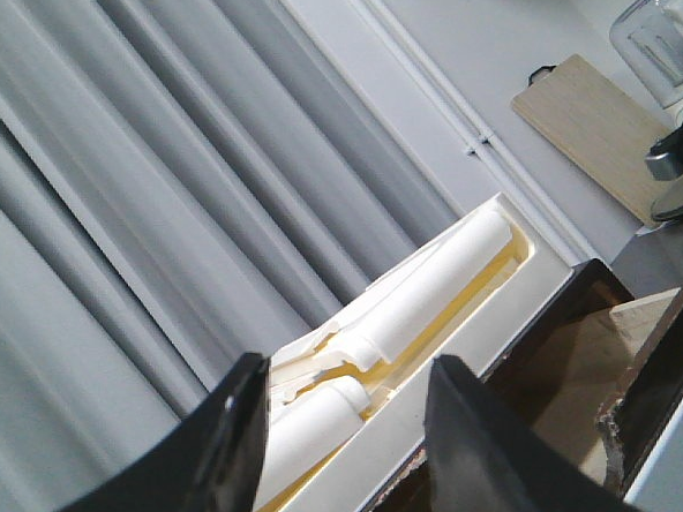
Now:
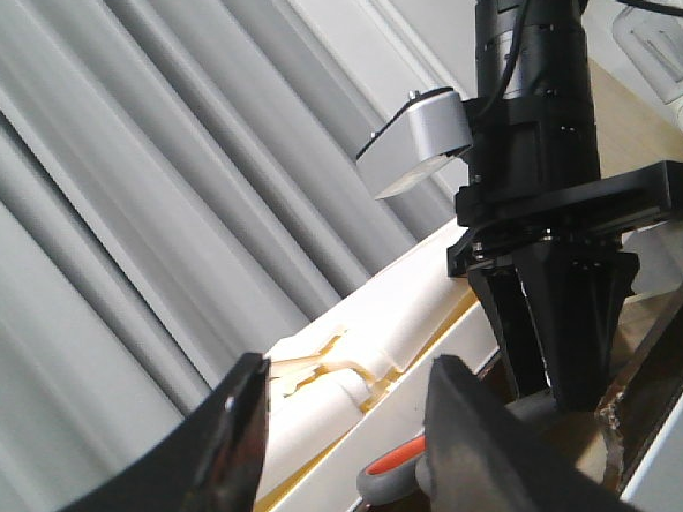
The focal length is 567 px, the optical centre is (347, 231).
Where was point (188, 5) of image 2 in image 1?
[188, 13]
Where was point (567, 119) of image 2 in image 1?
moved
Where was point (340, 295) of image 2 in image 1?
[341, 302]
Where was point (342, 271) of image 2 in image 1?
[341, 277]
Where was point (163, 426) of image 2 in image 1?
[163, 434]
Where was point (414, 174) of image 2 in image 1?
moved
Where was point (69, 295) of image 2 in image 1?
[69, 303]
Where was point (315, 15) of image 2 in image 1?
[314, 23]
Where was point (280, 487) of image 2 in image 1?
[280, 495]
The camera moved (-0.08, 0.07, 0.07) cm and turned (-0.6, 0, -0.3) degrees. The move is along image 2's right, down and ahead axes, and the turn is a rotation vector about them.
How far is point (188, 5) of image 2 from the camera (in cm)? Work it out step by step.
Match in image 1: (188, 13)
Lens distortion: small
Without the rotation = (188, 13) rotated by (0.6, 0, 0.3) degrees = (189, 5)
Parallax in x = 189 - 188 = 1 px, too small to triangulate
Depth ~ 100.4 cm
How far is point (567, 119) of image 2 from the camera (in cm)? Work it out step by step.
Match in image 1: it moved, so can't triangulate
Depth ~ 26.2 cm
